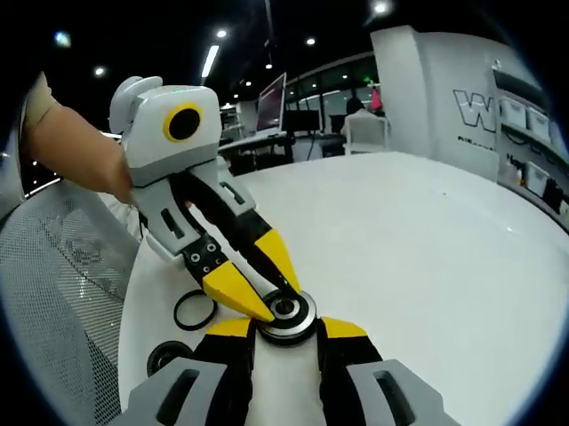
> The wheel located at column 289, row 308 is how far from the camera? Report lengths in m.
About 0.118 meters.
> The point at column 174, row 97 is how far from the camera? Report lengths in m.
About 0.079 meters.
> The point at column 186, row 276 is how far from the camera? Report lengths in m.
About 0.180 meters.
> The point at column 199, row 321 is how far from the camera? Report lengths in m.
About 0.129 meters.
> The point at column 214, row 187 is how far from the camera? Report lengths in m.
About 0.134 meters.
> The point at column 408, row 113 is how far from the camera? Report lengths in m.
About 1.539 meters.
